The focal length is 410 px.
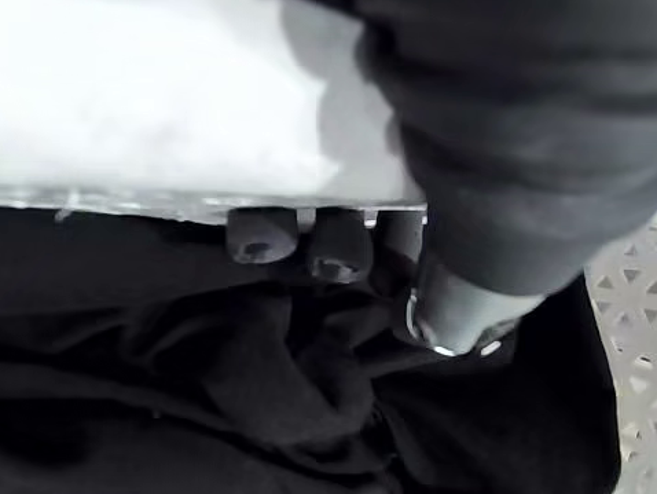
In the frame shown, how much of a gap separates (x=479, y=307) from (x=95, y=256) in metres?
0.08

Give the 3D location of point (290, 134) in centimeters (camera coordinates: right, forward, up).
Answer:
(-0.6, 6.4, 1.8)

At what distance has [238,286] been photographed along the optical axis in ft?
0.35

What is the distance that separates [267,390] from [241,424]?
0.01 m

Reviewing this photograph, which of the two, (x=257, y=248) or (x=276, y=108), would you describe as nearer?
(x=276, y=108)

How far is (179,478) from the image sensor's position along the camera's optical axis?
98 millimetres

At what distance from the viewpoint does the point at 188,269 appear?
0.10 m

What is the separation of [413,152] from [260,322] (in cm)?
6.2

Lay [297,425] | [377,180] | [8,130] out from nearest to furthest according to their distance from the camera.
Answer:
[8,130] → [377,180] → [297,425]

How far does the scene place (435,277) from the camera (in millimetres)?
82

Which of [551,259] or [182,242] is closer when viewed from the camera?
[551,259]

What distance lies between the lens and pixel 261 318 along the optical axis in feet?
0.35

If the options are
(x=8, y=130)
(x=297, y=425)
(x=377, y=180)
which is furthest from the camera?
(x=297, y=425)

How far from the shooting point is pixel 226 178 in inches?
2.57

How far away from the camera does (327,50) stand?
0.192 feet

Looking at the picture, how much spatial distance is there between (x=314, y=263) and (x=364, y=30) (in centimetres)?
4.8

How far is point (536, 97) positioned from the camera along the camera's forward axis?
0.155 ft

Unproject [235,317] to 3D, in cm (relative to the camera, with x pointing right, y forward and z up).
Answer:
(-2.4, 10.5, -1.8)

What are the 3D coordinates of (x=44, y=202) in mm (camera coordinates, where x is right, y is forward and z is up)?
(-44, 63, 7)

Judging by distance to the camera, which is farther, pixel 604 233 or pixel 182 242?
pixel 182 242

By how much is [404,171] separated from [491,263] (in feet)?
0.07

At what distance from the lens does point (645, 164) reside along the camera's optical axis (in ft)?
0.17
